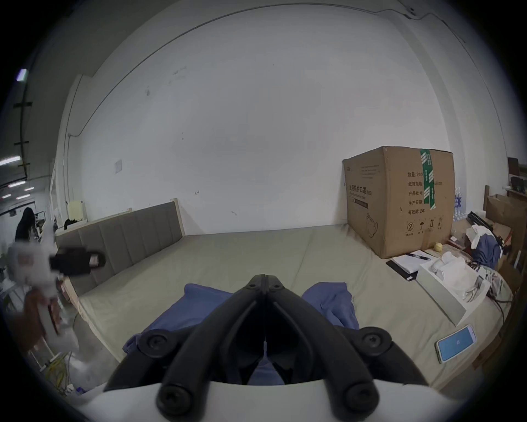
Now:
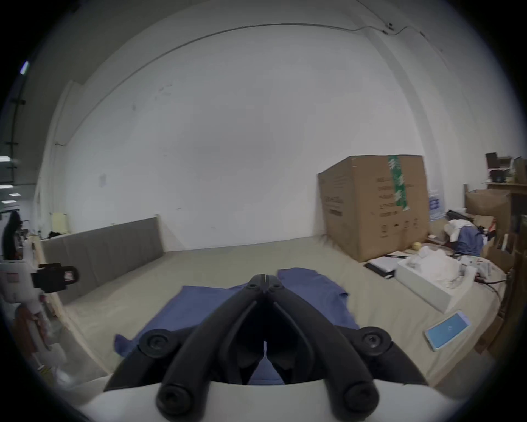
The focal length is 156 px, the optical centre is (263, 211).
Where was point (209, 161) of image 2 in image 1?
[229, 144]
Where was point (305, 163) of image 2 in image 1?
[330, 148]
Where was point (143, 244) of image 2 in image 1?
[161, 229]
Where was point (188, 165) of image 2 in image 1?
[206, 148]
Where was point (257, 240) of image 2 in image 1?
[277, 226]
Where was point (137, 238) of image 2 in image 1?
[155, 224]
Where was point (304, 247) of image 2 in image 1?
[326, 237]
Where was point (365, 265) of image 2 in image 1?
[387, 263]
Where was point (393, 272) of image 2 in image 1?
[414, 274]
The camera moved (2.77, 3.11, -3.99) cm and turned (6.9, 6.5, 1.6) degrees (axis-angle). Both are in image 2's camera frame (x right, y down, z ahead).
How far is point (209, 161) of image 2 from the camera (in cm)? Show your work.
Same point in image 1: (229, 144)
Lens distortion: small
Without the rotation = (229, 144) rotated by (-6.9, -6.5, -1.6) degrees = (210, 165)
Parallax in y = 165 - 161 = 4 px, too small to triangulate
Estimated depth ≈ 126.4 cm
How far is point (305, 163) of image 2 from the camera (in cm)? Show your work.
Same point in image 1: (330, 148)
Lens distortion: too large to triangulate
Estimated depth ≈ 121.3 cm
